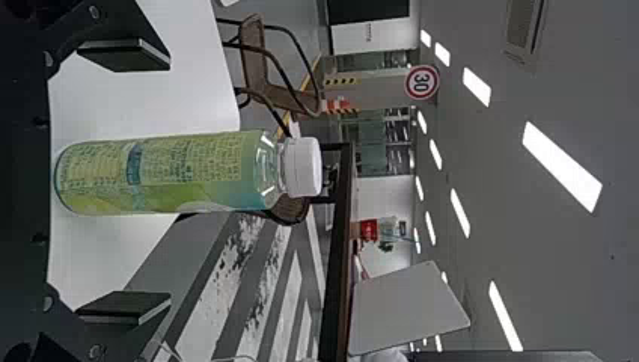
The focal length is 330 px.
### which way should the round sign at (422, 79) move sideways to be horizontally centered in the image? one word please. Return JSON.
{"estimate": "left"}

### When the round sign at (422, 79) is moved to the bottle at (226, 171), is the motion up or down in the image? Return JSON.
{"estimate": "down"}

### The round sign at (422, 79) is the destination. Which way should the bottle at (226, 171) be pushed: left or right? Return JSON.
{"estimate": "right"}

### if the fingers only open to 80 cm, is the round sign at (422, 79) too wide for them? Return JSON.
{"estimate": false}

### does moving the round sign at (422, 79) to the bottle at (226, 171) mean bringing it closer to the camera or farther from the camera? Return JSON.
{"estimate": "closer"}

